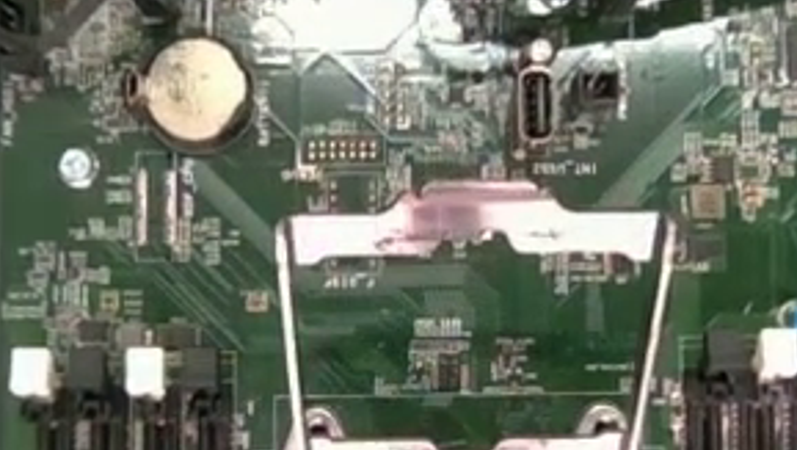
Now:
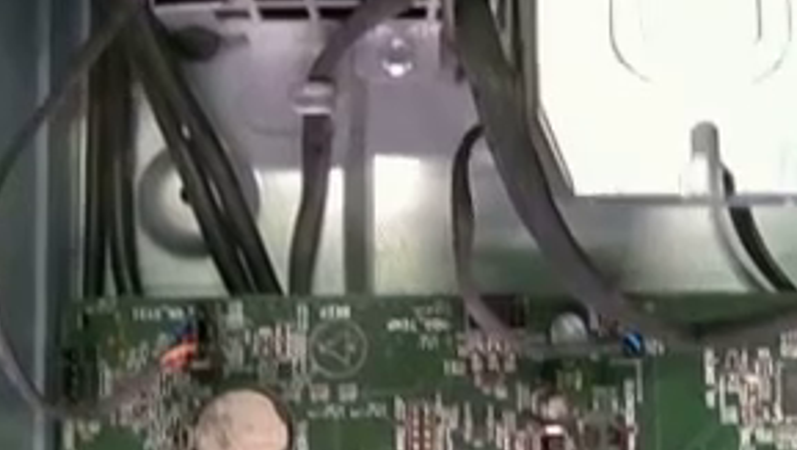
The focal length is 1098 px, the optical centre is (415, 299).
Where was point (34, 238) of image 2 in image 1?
out of view
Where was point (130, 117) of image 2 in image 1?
out of view
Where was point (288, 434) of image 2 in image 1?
[246, 87]
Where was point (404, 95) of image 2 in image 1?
out of view
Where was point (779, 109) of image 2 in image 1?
out of view
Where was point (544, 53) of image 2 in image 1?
out of view
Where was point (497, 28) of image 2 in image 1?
out of view
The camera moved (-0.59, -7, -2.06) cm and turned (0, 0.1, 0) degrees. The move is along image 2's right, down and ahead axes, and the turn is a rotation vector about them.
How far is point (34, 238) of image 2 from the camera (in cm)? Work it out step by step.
Same point in image 1: out of view, so can't triangulate
Depth: about 22.8 cm
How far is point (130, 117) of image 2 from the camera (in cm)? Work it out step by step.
Same point in image 1: out of view, so can't triangulate
Depth: about 25.7 cm
